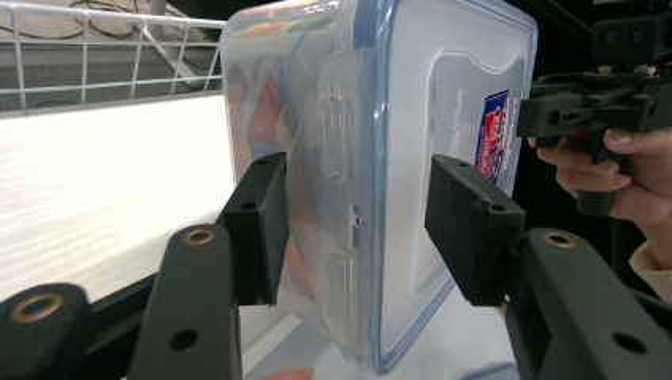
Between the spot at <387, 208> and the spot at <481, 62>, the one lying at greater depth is the spot at <481, 62>.
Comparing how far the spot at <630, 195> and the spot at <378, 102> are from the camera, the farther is the spot at <630, 195>.
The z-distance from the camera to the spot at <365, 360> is 141 mm.
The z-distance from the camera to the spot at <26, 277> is 279 mm.
